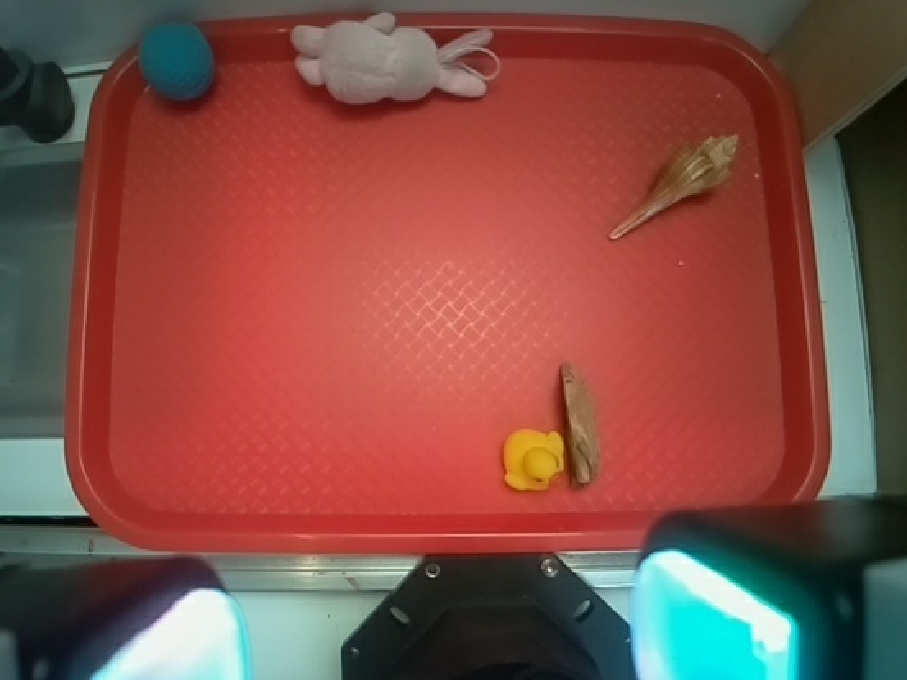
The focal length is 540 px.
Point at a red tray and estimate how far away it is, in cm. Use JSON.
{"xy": [355, 326], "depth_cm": 30.0}
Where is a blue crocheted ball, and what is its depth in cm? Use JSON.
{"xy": [177, 59], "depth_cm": 27.8}
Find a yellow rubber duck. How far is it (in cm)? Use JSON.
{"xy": [532, 459], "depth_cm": 27.7}
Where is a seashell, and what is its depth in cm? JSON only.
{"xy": [681, 184], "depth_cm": 28.9}
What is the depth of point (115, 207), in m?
0.300
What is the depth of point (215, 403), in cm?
29.5
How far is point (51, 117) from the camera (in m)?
0.295
